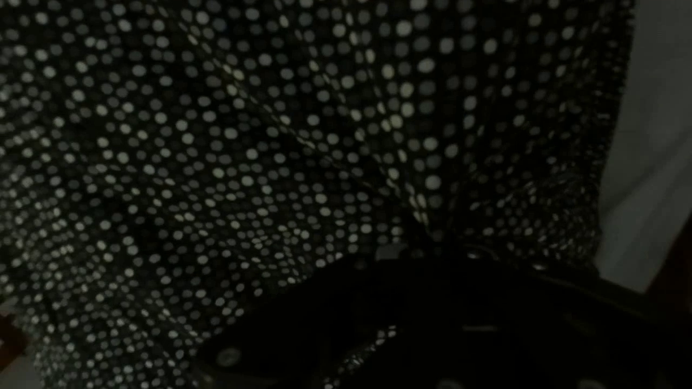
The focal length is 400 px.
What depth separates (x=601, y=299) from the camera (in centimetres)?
10.5

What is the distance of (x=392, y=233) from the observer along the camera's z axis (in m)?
0.17

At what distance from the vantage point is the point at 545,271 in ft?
0.38

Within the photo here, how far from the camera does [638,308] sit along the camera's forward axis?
0.331 ft

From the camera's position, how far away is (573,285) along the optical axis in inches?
4.38

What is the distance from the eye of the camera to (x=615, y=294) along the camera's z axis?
10.7 cm
